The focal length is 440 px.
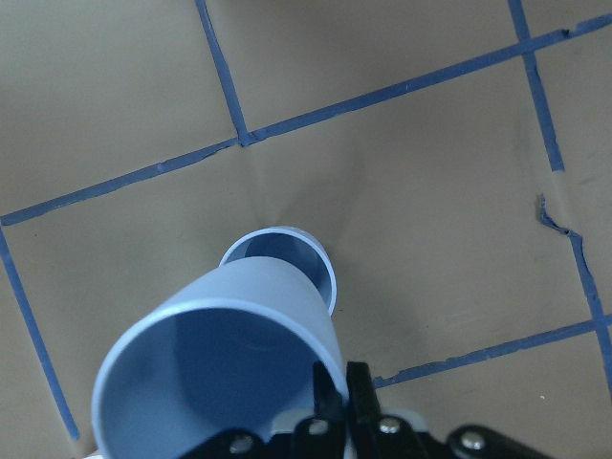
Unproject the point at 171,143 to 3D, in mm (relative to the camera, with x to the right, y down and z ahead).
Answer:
(-121, -71, 382)

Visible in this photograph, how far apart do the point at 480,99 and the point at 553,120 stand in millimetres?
61

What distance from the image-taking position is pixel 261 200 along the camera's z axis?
382 mm

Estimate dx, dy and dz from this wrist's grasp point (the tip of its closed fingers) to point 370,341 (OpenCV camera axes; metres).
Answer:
(0.041, 0.041, 0.229)

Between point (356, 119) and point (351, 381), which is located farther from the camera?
point (356, 119)

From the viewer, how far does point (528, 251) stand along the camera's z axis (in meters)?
0.371

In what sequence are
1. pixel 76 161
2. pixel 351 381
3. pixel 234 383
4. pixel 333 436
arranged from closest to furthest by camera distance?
pixel 333 436 < pixel 351 381 < pixel 234 383 < pixel 76 161

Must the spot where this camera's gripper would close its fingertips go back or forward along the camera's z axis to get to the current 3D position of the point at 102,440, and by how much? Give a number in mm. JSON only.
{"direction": "back", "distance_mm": 21}

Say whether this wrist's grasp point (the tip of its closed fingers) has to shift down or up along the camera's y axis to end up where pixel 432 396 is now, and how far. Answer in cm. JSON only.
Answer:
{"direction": "down", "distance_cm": 9.0}

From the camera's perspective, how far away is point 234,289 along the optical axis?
14.9 cm

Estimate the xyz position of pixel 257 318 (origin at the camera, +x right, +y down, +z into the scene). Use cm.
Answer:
(-2.8, 4.8, 23.0)

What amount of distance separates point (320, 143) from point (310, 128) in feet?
0.051

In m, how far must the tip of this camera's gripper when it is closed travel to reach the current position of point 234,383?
0.066

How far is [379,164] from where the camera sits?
14.64 inches

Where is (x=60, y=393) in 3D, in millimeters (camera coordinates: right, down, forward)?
(-236, 157, 414)

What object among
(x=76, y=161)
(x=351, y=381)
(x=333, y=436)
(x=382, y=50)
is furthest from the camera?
(x=76, y=161)

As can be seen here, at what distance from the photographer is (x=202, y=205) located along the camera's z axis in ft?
1.265

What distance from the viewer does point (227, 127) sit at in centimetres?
37.7

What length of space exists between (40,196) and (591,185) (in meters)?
0.474

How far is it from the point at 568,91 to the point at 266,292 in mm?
330

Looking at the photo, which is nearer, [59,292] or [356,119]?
[356,119]

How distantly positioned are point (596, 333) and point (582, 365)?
0.100 ft

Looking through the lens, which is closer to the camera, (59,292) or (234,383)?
(234,383)

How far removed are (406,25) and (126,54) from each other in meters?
0.237

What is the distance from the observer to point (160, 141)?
382 millimetres

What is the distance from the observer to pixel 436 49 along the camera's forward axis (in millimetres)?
360

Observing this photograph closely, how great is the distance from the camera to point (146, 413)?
161 millimetres
